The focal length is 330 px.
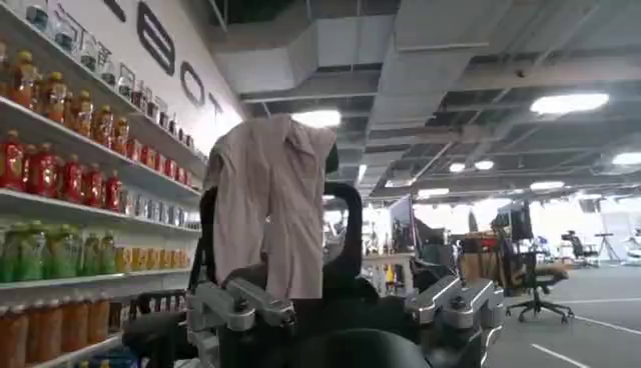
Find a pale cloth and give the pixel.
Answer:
(267,206)

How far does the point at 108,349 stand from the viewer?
2.851ft
